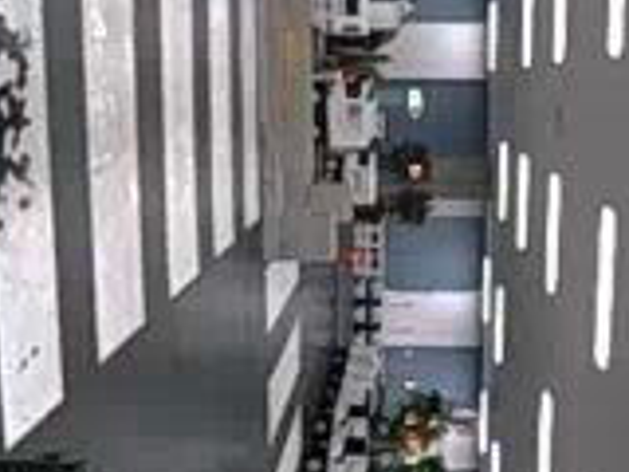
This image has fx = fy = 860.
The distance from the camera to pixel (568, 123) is 7923 mm.
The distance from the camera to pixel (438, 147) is 12728 mm.
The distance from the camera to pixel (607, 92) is 6452 mm.
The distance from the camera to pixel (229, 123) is 5404 mm.
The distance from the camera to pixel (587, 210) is 7112 mm.
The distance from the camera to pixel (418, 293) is 13156 mm.
